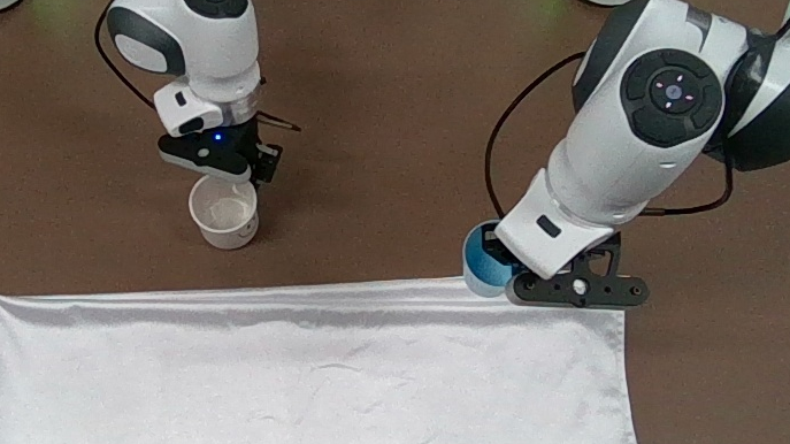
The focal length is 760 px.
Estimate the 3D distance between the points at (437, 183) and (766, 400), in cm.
53.8
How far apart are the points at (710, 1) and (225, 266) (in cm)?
91.5
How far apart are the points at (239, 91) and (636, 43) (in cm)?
45.9
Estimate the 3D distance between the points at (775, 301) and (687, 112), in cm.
74.0
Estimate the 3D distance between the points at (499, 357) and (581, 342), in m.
0.116
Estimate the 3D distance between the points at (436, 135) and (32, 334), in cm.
67.1
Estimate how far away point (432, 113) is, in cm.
118.9
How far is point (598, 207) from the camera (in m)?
0.594
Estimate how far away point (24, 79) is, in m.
1.237
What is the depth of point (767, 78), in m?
0.547
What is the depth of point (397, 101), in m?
1.204
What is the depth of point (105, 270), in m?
1.117
